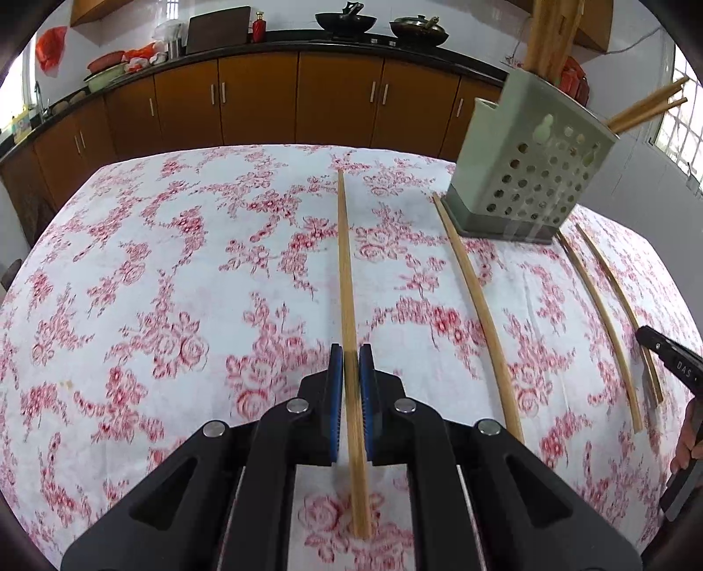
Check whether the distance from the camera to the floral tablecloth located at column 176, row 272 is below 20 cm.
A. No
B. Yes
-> B. Yes
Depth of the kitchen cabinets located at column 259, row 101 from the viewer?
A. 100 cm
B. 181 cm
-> A. 100 cm
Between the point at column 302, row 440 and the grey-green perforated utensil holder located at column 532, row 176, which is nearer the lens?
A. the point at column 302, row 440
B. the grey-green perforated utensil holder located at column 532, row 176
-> A. the point at column 302, row 440
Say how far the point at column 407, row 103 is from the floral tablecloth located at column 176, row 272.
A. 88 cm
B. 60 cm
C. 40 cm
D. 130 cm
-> D. 130 cm
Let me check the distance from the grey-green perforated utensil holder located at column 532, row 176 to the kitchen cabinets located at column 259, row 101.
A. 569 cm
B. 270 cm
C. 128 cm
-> C. 128 cm
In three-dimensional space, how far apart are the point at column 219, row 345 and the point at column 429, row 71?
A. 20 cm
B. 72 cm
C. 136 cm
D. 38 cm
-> C. 136 cm
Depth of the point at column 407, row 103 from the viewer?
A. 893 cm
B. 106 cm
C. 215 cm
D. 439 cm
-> B. 106 cm
